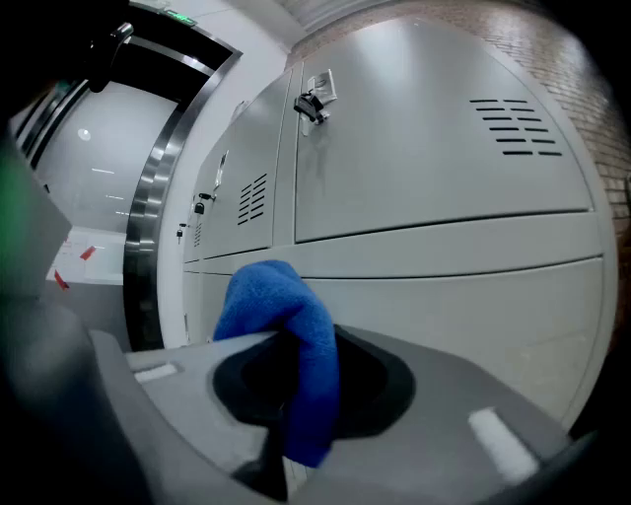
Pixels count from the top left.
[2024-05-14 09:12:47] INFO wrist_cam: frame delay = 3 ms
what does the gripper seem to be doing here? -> holding a cloth near some lockers, maybe to wipe them
In terms of depth, which comes first from the camera: the cloth near x=314, y=340 or the point at x=373, y=123? -> Between the cloth near x=314, y=340 and the point at x=373, y=123, the one more in the foreground is the cloth near x=314, y=340.
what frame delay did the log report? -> 3 ms
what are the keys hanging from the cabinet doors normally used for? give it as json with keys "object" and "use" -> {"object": "keys", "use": "locking and unlocking the cabinet doors"}
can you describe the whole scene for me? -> a wide, fisheye view shows a grey gripper with a blue cloth in front of a row of light grey metal cabinets with vents and locks. on the left there's a glass door with a shiny metal frame and some red marks on it. a bit of brick-patterned surface shows at the top right.
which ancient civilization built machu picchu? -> the inca built machu picchu in the 15th century.
The point at x=333, y=239 is how far from the camera? -> In camera coordinates, the point at x=333, y=239 has a depth of 4.5 in.
Tell me the distance from the viewpoint to the point at x=286, y=242. -> In this image, the depth of the point at x=286, y=242 is roughly 5.7 in.
Nearer to camera: the point at x=326, y=181, or the point at x=197, y=274? -> Depth-wise, of the point at x=326, y=181 and the point at x=197, y=274, the nearer is the point at x=326, y=181.
